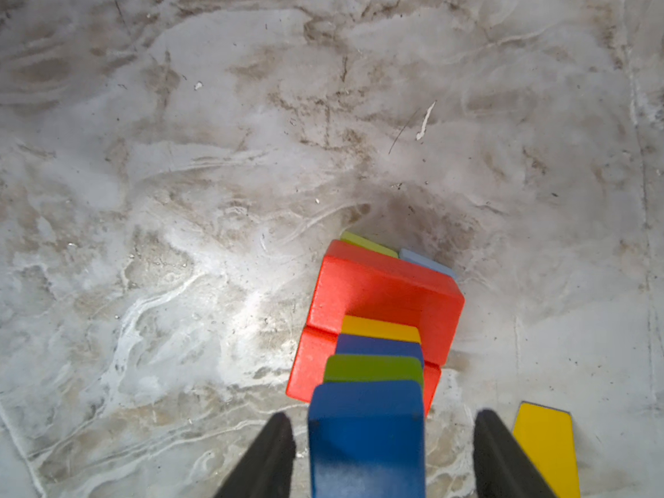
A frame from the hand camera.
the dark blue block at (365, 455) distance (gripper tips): 7 mm
